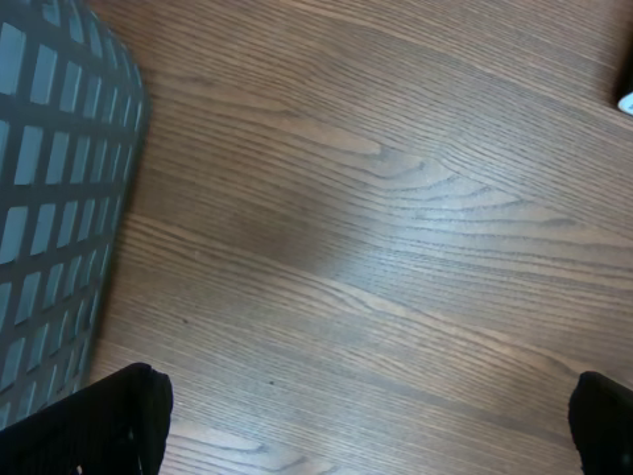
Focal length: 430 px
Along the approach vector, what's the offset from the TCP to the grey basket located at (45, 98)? 4.9 in
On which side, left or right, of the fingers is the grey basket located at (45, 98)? Left
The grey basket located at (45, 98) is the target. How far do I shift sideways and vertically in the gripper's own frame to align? 5.5 in to the left / 1.8 in up
